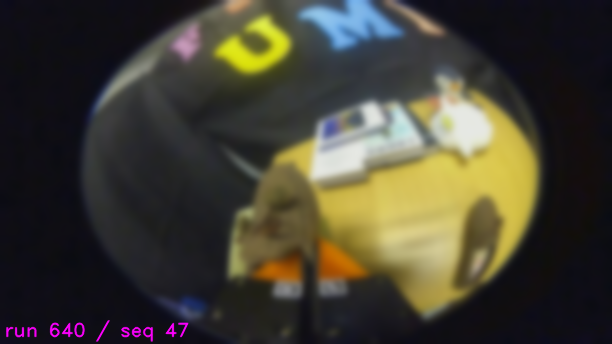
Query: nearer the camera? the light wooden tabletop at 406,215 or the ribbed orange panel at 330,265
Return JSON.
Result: {"result": "ribbed orange panel"}
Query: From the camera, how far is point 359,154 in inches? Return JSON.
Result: {"result_in": 16}
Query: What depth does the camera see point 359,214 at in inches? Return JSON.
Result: {"result_in": 15}
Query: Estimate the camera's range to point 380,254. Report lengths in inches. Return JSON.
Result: {"result_in": 11}
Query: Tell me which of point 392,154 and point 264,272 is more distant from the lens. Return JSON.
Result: {"result": "point 392,154"}
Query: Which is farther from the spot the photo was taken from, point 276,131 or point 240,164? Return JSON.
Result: {"result": "point 240,164"}
